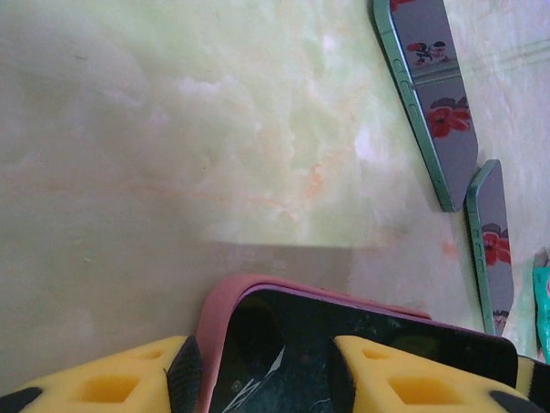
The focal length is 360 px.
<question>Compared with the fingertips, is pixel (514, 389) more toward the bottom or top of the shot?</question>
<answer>Bottom</answer>
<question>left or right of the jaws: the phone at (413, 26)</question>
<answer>Right</answer>
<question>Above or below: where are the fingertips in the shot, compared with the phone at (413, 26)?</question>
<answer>Below</answer>
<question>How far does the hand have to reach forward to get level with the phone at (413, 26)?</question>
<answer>About 13.7 centimetres</answer>
